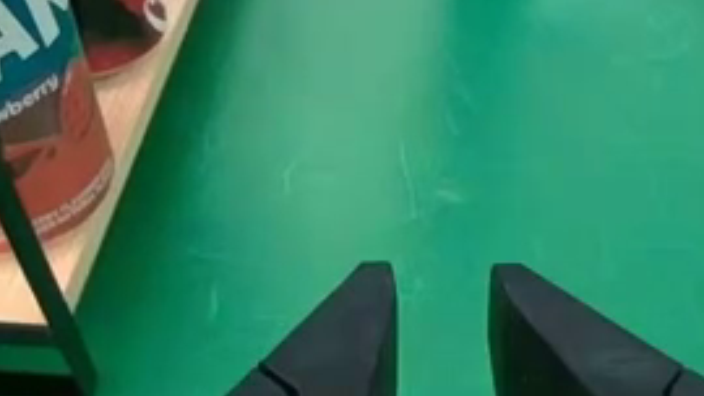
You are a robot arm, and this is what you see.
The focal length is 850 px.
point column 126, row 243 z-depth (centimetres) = 35
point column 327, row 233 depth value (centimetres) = 36
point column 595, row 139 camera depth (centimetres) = 40
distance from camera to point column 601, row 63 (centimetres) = 44
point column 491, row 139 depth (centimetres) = 40
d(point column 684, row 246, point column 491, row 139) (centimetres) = 10
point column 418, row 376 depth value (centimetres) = 31
